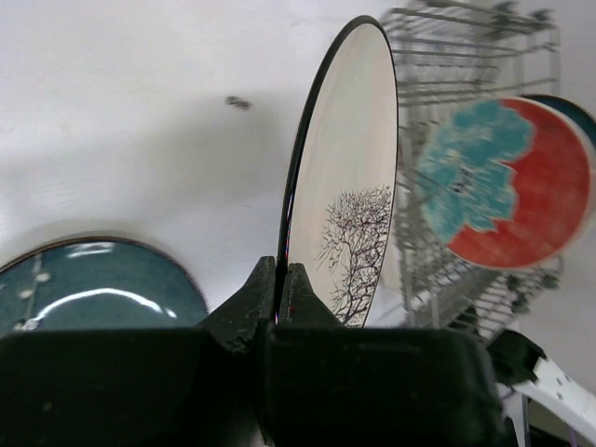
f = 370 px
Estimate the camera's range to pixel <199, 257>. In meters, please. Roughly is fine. The depth is 0.39 meters.
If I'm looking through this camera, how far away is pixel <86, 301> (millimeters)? The camera is 319 millimeters from pixel <86, 301>.
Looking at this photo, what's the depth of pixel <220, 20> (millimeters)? It's roughly 391 millimeters from the lens.
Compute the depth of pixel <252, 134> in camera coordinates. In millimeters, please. 423 millimeters from the camera.
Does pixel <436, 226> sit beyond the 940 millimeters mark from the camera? No
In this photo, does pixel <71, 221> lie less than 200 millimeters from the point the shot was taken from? No
